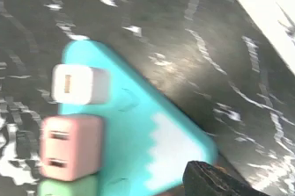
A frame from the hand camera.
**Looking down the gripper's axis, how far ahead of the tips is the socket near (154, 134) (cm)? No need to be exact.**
7 centimeters

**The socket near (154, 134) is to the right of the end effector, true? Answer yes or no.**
yes

